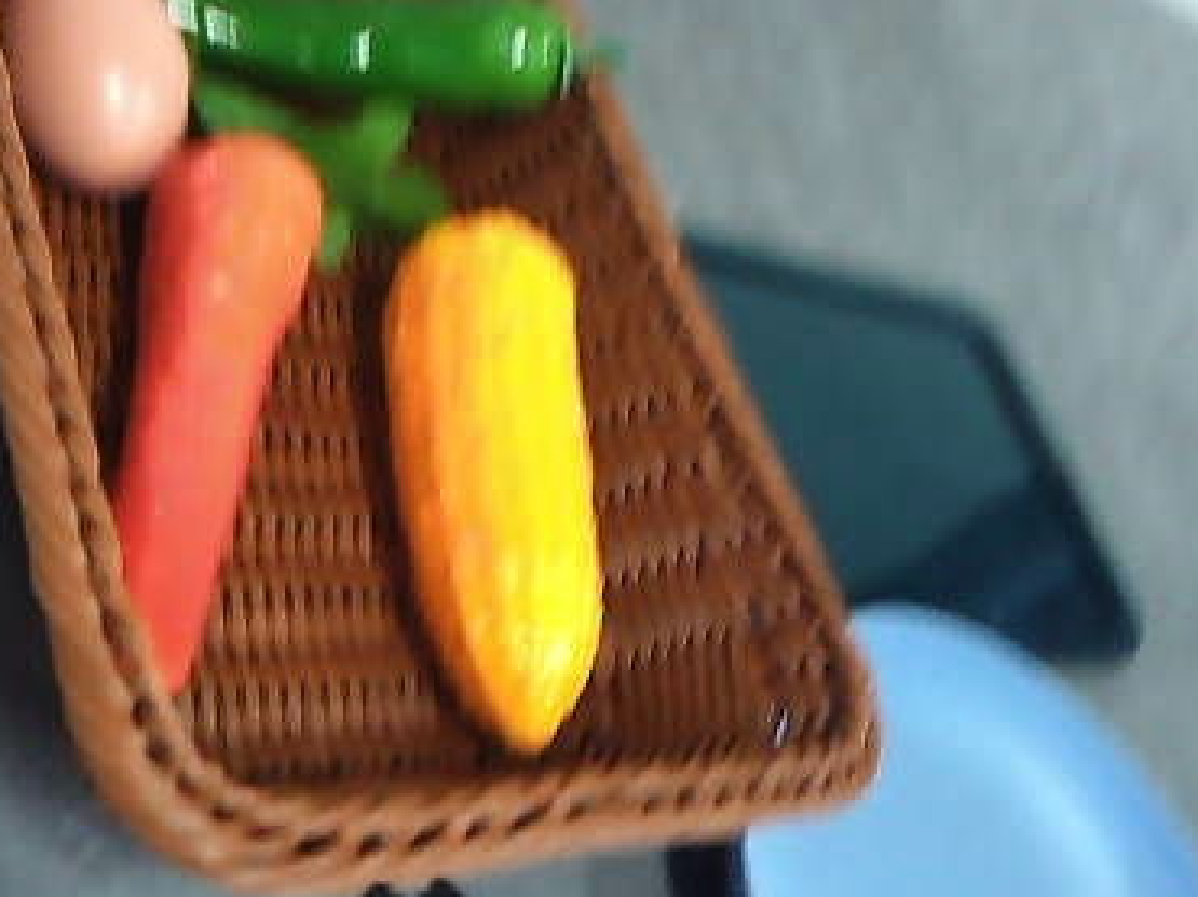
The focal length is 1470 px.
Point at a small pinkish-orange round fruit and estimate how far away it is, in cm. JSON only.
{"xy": [101, 63], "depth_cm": 32.9}
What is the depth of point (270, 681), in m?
0.316
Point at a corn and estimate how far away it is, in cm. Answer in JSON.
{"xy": [493, 471], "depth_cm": 32.6}
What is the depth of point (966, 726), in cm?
45.9
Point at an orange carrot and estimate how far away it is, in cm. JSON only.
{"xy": [202, 386], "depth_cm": 30.7}
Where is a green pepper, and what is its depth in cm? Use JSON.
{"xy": [361, 37], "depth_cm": 39.3}
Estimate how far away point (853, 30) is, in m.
0.693
